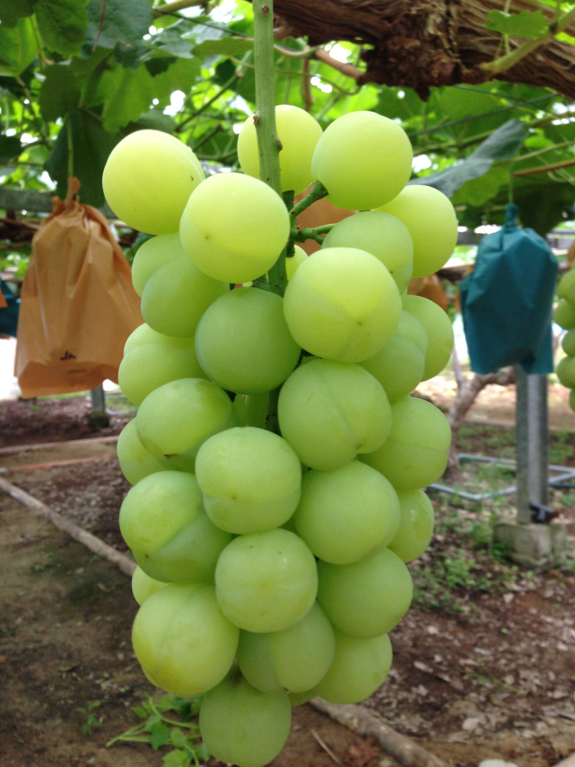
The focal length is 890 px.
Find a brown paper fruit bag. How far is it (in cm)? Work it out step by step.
Position in the image: (74, 303)
Opposite edges: (64, 392), (77, 180)
Span in pixels = sqrt((77 - 64)^2 + (392 - 180)^2) = 212 px
Real span ≈ 28.3 cm
Depth = focal length * real span / span in pixels = 890 * 28.3 / 212 = 118.8 cm
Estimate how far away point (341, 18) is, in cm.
88.8
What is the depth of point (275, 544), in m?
0.627
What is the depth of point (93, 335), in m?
1.168
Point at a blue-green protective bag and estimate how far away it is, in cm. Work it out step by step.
Position in the image: (510, 300)
Opposite edges: (507, 364), (516, 206)
Span in pixels = sqrt((516 - 507)^2 + (364 - 206)^2) = 158 px
Real span ≈ 25.0 cm
Depth = focal length * real span / span in pixels = 890 * 25.0 / 158 = 140.8 cm
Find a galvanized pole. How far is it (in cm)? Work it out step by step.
Position in the image: (530, 442)
Opposite edges: (527, 523), (530, 376)
Span in pixels = sqrt((530 - 527)^2 + (523 - 376)^2) = 147 px
Real span ≈ 33.4 cm
Depth = focal length * real span / span in pixels = 890 * 33.4 / 147 = 202.2 cm
